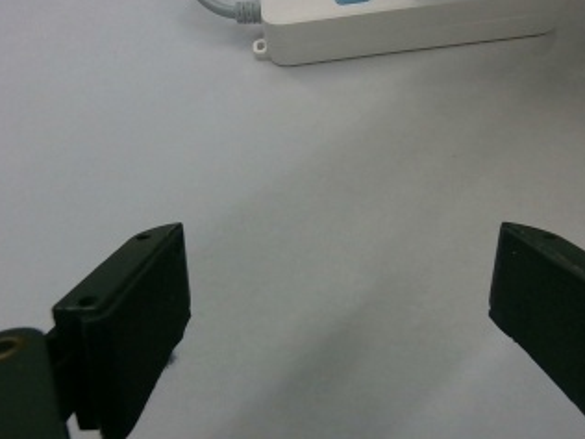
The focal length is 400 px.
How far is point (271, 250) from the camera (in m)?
0.174
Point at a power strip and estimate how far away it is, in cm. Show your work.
Pixel: (321, 26)
Edges: (263, 29), (552, 29)
Size in the image = 552 - 263 = 289 px
Real size ≈ 16.0 cm
Depth = focal length * real size / size in the image = 400 * 16.0 / 289 = 22.1 cm
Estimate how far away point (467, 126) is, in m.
0.198
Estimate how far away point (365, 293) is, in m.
0.159
